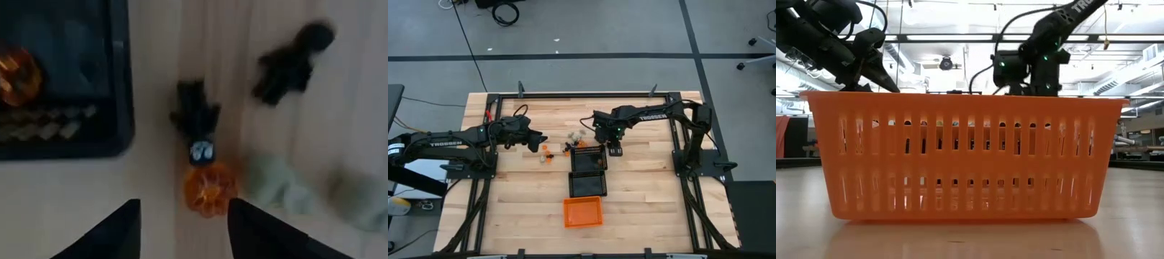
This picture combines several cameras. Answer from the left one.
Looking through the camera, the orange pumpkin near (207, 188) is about 127 mm away.
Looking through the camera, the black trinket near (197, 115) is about 118 mm away.
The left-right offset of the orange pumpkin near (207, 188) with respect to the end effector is 12 mm right.
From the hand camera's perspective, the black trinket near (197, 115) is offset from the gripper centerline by 31 mm up.
